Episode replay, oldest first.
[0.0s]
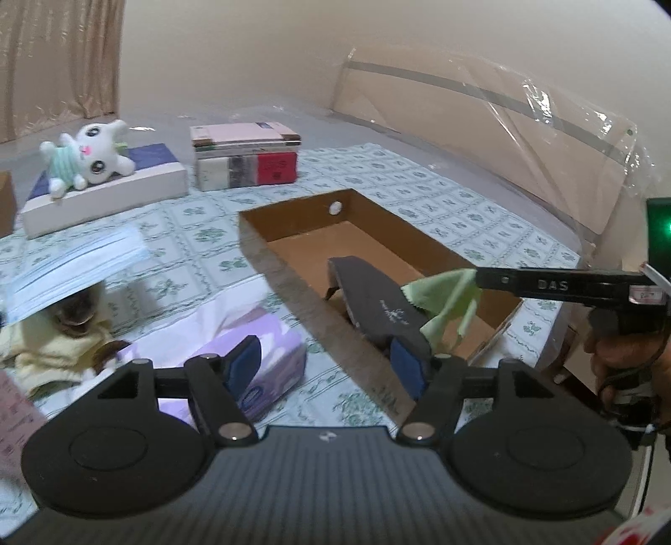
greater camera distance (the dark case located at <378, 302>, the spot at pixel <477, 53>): The spot at pixel <477, 53>
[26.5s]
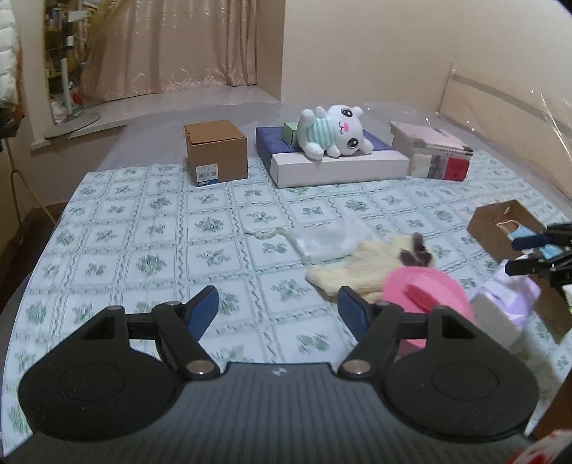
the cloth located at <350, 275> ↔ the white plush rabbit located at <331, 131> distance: 0.347 m
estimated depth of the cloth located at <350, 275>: 0.350 m
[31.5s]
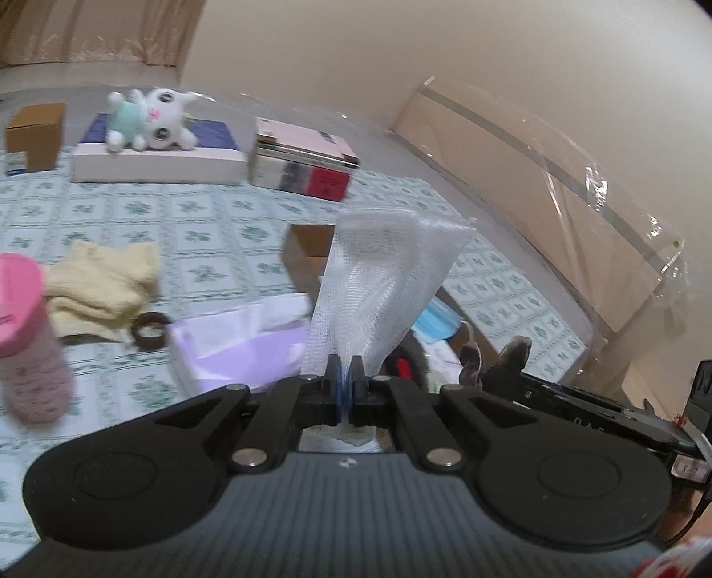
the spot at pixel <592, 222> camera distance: 1.021 m
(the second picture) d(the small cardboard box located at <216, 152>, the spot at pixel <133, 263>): 0.293 m
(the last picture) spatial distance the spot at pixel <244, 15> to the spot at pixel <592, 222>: 1.635 m
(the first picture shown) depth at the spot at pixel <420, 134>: 1.364 m
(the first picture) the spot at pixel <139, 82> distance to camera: 1.005 m
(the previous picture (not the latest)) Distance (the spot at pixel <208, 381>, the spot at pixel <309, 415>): 0.025 m
